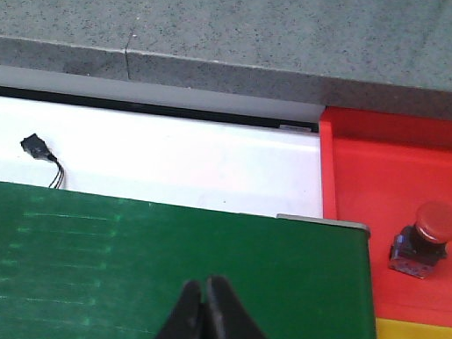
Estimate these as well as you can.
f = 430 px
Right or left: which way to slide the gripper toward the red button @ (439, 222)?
Right.
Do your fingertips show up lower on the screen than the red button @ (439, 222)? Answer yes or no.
Yes.
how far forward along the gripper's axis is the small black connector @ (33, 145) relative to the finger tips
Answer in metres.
0.374 metres.
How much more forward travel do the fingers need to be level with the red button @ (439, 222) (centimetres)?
22.4 centimetres.
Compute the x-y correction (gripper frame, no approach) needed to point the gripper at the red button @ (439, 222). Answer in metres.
0.193 metres right, 0.075 metres down.
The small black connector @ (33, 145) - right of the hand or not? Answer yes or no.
No.
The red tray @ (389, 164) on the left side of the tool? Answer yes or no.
No.
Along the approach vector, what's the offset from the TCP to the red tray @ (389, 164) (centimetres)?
36.7 centimetres.
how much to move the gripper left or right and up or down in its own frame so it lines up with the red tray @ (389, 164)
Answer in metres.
0.210 metres right, 0.068 metres down.
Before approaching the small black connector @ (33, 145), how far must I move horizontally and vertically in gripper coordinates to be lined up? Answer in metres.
0.188 metres left, 0.046 metres down.
